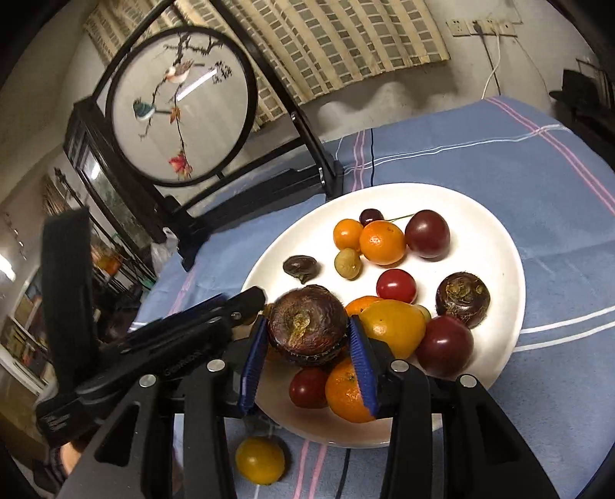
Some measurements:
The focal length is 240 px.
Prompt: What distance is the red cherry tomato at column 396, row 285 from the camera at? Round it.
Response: 16 cm

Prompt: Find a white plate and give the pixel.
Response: column 496, row 250

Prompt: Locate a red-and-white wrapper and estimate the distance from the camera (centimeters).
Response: Not visible

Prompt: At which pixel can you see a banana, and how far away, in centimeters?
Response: No banana visible

